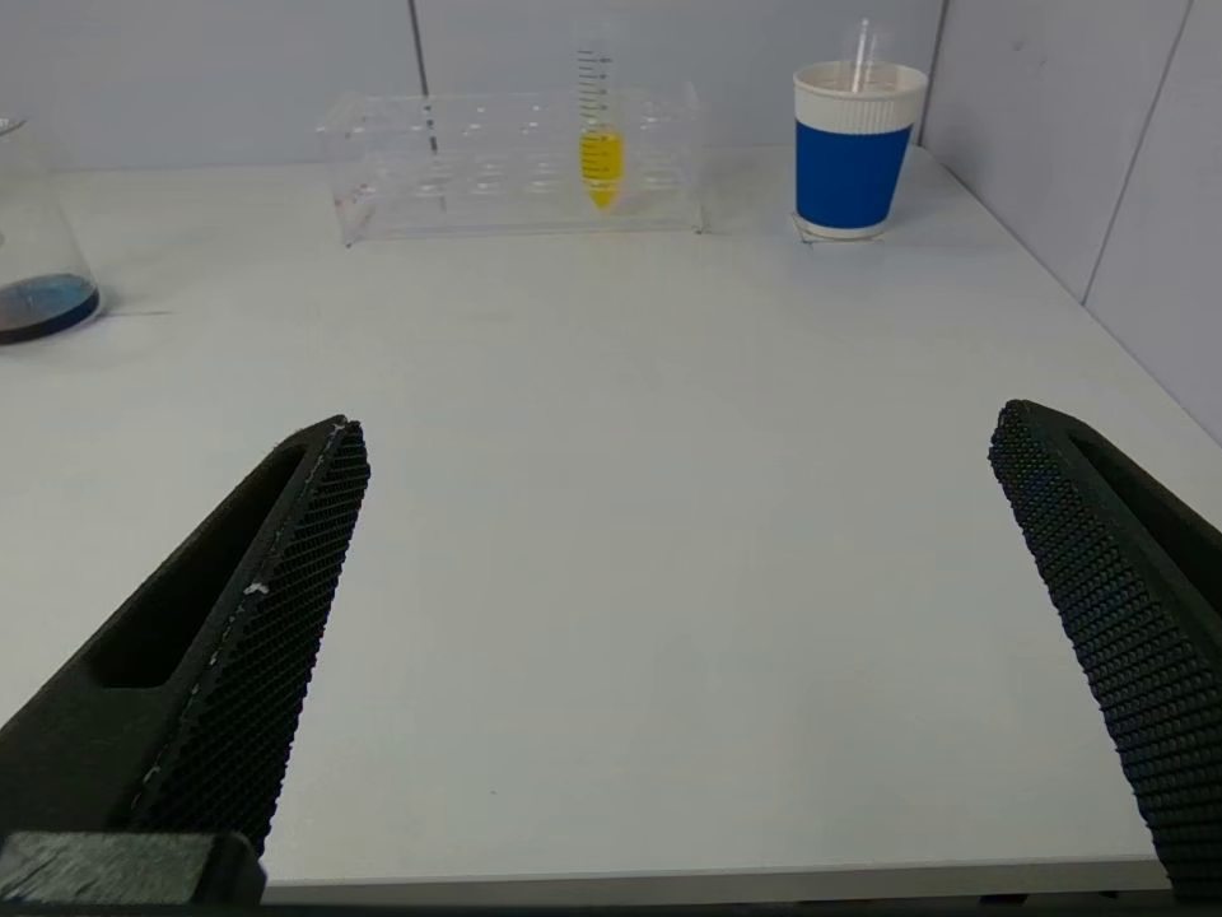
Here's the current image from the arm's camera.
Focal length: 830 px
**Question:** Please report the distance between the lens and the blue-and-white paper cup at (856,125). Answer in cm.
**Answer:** ~46.8 centimeters

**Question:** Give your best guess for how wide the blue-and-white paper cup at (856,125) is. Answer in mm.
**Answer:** ~63 millimeters

